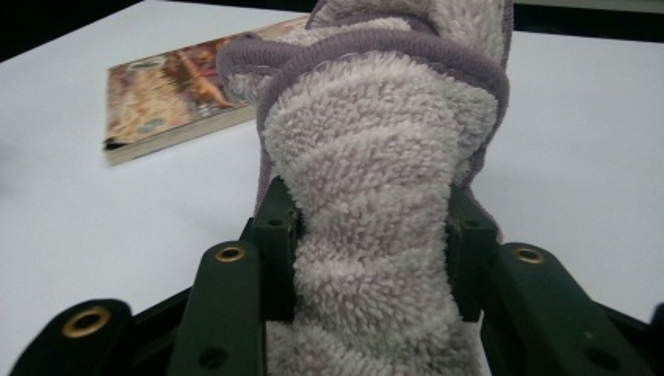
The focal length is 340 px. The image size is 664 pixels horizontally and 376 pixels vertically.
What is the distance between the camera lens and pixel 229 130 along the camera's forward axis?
11.28 inches

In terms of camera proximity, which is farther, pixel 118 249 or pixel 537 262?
pixel 118 249

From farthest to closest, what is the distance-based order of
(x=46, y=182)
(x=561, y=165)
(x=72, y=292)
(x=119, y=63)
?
(x=119, y=63) > (x=46, y=182) > (x=561, y=165) > (x=72, y=292)

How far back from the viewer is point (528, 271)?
0.07 m

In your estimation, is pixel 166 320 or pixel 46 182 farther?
pixel 46 182

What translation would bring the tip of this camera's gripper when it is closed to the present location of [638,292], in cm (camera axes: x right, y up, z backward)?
(13.9, -4.4, -5.1)

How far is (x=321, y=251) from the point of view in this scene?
3.05 inches

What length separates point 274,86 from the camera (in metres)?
0.09

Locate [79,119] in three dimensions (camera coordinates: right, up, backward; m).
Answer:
(-0.241, 0.065, -0.322)

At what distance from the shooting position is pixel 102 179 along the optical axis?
25.7cm

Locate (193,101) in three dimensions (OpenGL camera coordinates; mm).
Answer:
(-126, 79, -309)

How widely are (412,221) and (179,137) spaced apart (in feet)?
0.83

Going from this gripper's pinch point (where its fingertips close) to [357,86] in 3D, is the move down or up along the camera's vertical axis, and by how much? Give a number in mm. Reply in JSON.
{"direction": "up", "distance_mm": 30}

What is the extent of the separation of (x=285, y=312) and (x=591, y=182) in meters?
0.22

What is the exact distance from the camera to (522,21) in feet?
5.82

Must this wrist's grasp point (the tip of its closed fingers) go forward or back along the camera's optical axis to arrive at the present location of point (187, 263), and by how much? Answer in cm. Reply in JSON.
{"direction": "forward", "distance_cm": 8.4}

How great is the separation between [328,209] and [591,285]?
0.16 m

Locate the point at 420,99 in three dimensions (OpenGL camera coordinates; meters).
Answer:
(0.020, 0.020, -0.078)

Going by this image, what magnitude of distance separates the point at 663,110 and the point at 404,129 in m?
0.30

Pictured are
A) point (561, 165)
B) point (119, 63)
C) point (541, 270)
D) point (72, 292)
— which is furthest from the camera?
point (119, 63)

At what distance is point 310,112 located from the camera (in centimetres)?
8.0

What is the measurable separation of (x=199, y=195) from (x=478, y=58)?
202mm

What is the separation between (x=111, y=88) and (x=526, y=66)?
41.1 cm

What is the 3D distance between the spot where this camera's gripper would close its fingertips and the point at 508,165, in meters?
0.16

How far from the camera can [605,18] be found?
1.59 m

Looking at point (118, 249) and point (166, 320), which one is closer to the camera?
point (166, 320)

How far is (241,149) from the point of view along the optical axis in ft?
0.88
